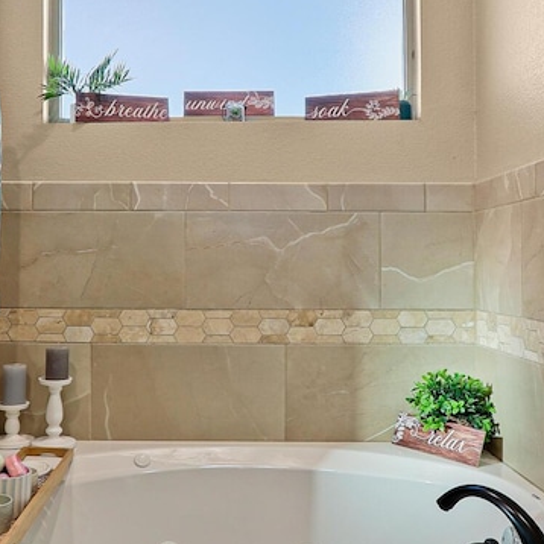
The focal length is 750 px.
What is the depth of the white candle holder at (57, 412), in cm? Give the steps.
Edges: (55, 380), (54, 447)
Real size ≈ 19.9 cm
Apparent size = √((55 − 54)² + (447 − 380)²) = 67 px
Distance from the camera = focal length × real size / apparent size = 750 × 19.9 / 67 = 222.8 cm
